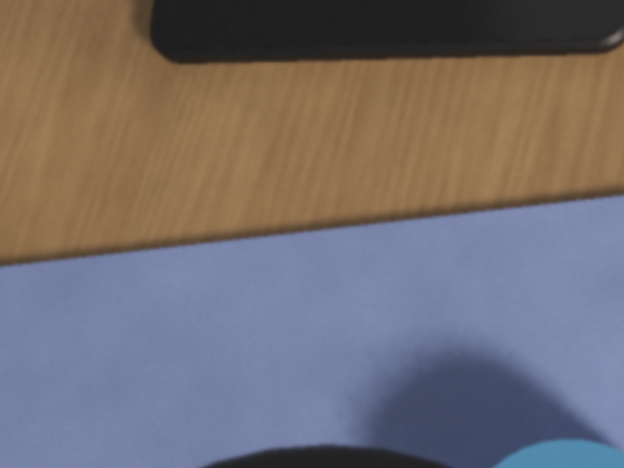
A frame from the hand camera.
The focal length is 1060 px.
Query: is the spot at (x=587, y=40) further away than 18 centimetres from cam
Options: Yes | No
Result: Yes
Query: Roughly how far is the spot at (x=458, y=327) from the spot at (x=587, y=40) in the actual scene?
Options: 27 centimetres | 15 centimetres | 9 centimetres
Result: 9 centimetres
Query: I'd like the distance from the camera to the spot at (x=190, y=163).
Options: 149 centimetres | 32 centimetres | 15 centimetres | 69 centimetres
Result: 32 centimetres
Query: Quick one: depth of the spot at (x=458, y=327)?
Options: 28 centimetres | 42 centimetres
Result: 28 centimetres
